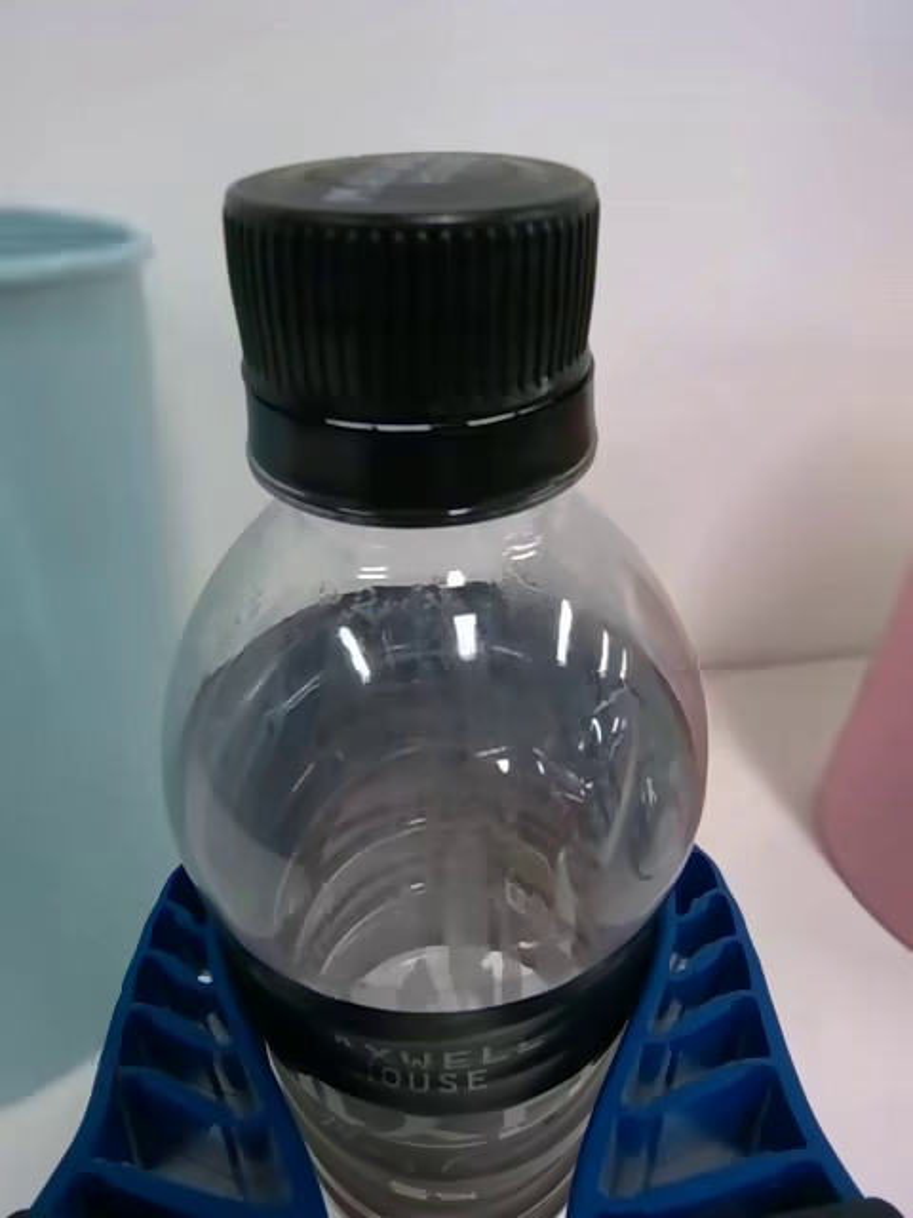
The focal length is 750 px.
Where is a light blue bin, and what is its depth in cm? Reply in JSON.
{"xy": [84, 590], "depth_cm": 17.0}
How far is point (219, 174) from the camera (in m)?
0.25
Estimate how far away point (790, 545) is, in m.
0.40
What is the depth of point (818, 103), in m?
0.28
